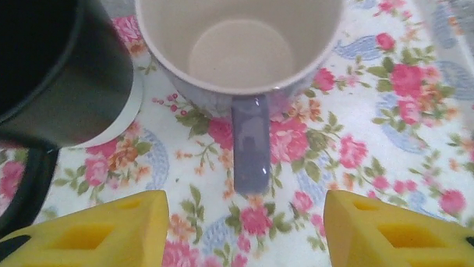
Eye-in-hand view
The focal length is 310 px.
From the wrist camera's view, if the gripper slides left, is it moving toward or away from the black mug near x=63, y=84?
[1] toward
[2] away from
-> 1
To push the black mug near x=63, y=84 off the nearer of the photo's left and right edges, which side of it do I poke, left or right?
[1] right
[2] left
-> 1
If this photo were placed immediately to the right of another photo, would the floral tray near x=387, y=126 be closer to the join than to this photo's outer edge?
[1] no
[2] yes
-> 1
